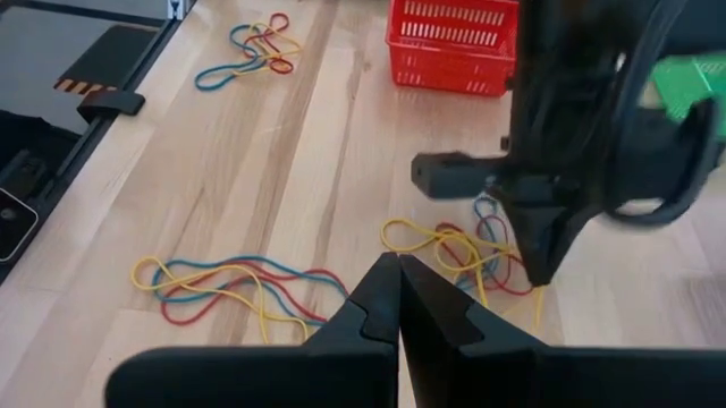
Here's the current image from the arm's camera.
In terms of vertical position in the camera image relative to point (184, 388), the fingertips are further up.
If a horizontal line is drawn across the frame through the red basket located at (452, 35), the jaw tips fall below it.
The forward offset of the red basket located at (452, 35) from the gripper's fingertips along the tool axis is 40.3 centimetres.
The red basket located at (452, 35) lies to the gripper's right.
